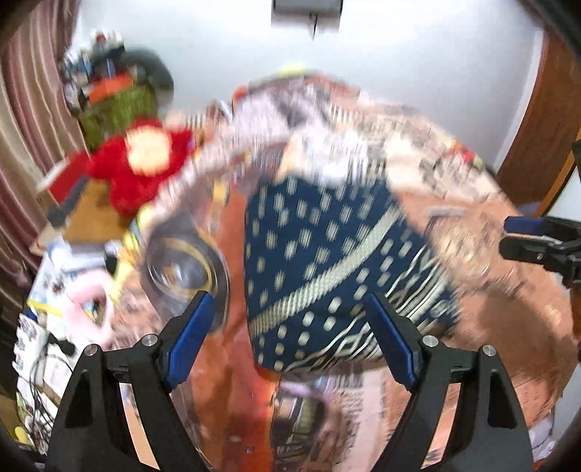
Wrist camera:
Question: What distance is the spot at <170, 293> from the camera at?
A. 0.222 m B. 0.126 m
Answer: A. 0.222 m

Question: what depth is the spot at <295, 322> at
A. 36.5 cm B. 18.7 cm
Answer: B. 18.7 cm

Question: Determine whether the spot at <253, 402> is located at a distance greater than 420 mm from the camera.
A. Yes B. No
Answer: B. No

